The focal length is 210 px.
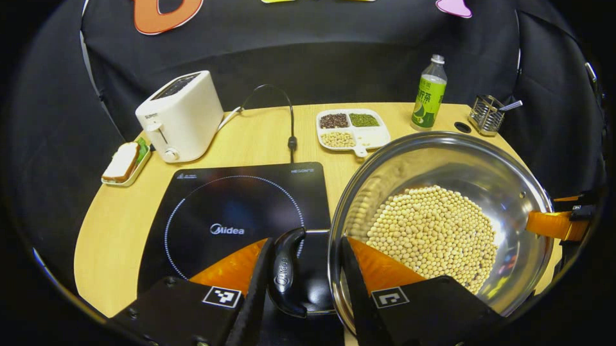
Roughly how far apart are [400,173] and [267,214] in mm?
172

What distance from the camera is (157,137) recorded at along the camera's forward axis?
0.327 metres

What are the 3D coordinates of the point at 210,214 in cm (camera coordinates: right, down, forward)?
(-13.4, 6.7, 25.7)

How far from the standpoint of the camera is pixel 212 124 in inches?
17.48

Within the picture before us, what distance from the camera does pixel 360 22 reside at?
0.418 m

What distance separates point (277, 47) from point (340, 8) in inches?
8.95

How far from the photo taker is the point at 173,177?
12.06 inches

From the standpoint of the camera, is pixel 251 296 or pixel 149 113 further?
pixel 149 113

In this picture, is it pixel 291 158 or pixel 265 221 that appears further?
pixel 291 158

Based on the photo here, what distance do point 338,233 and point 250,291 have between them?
7.9cm

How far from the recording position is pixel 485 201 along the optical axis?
0.625 ft

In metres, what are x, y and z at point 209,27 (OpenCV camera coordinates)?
(-0.286, -0.455, 0.390)

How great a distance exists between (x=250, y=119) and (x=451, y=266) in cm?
54.1

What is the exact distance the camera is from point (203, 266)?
201mm

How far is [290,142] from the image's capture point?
407mm

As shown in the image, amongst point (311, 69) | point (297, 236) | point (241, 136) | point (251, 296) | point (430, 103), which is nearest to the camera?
point (251, 296)

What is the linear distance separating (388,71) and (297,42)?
306 millimetres

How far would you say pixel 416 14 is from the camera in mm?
376

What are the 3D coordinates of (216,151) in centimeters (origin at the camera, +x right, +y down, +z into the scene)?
(-20.5, -5.0, 42.4)

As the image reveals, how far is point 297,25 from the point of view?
42.7cm

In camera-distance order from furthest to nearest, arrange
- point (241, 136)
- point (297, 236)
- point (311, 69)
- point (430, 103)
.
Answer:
point (311, 69)
point (241, 136)
point (430, 103)
point (297, 236)

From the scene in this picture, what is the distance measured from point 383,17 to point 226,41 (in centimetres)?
46.6

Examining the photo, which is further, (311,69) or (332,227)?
(311,69)
